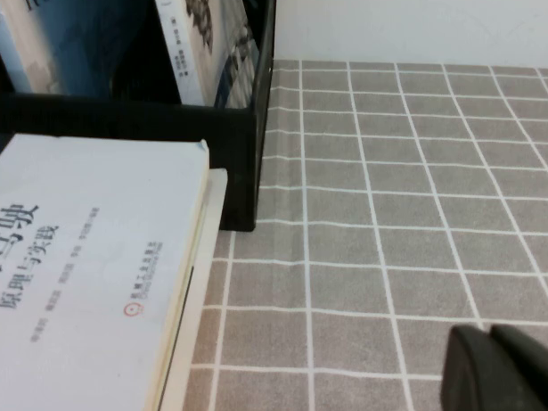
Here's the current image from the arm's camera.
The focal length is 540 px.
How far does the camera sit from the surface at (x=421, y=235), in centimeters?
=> Approximately 37 cm
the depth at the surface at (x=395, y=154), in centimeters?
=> Approximately 45 cm
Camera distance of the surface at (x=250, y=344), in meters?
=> Approximately 0.29 m
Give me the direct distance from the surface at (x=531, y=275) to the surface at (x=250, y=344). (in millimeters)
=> Approximately 191 mm
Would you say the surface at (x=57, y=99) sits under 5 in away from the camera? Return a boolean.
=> False
